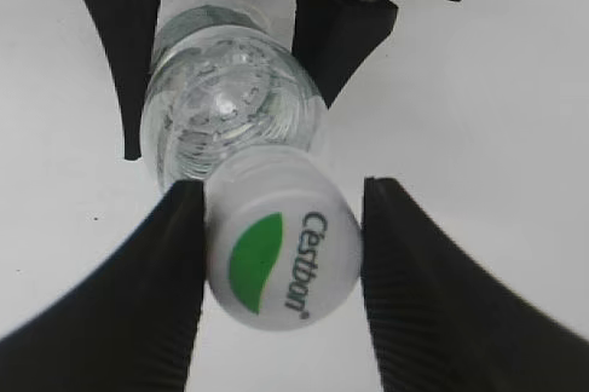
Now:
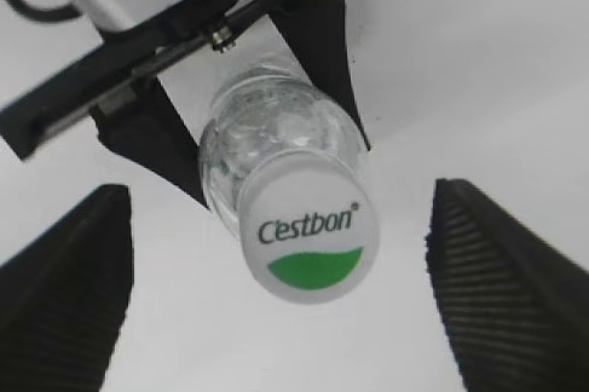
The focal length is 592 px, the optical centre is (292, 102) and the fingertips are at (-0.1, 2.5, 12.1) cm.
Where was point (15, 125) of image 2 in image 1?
out of view
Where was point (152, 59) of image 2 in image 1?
out of view
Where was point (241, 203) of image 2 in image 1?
[231, 178]
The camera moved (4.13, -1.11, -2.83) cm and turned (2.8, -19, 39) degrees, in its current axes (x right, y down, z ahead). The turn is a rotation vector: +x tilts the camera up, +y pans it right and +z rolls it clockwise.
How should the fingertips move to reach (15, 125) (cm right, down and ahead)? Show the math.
Same point in image 1: out of view, so can't triangulate
Estimated depth ≈ 20.9 cm
Right of the camera = (x − centre x) × depth / focal length = (15 − 292) × 20.9 / 592 = -9.8 cm
Down from the camera = (y − centre y) × depth / focal length = (125 − 102) × 20.9 / 592 = 0.8 cm
Offset = (right, down, depth) − fingertips = (-9.8, 0.8, 20.9) − (-0.1, 2.5, 12.1) = (-9.7, -1.7, 8.8) cm
If I closed now, would that point be between the fingertips? no
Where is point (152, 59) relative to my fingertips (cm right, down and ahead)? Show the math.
Same point in image 1: out of view, so can't triangulate
Estimated depth ≈ 22.2 cm
Right of the camera = (x − centre x) × depth / focal length = (152 − 292) × 22.2 / 592 = -5.2 cm
Down from the camera = (y − centre y) × depth / focal length = (59 − 102) × 22.2 / 592 = -1.6 cm
Offset = (right, down, depth) − fingertips = (-5.2, -1.6, 22.2) − (-0.1, 2.5, 12.1) = (-5.1, -4.1, 10.1) cm
If I closed now, would that point be between the fingertips? no
